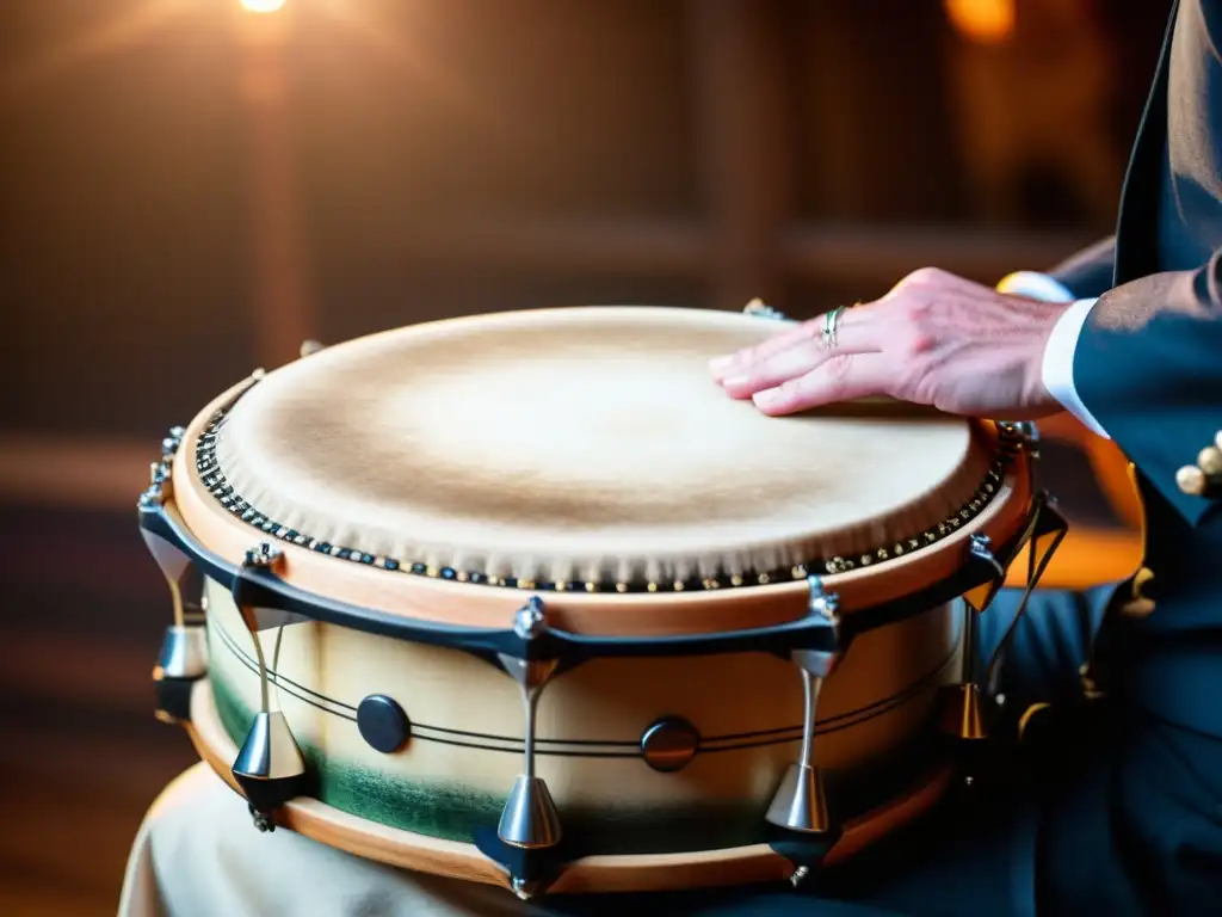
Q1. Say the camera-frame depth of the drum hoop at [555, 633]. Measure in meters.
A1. 0.771

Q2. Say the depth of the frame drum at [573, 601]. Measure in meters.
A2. 0.776

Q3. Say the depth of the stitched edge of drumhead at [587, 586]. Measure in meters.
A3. 0.782

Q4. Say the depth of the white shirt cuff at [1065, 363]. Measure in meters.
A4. 0.861

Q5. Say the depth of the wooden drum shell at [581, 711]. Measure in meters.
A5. 0.806

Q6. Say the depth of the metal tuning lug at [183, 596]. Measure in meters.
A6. 0.950

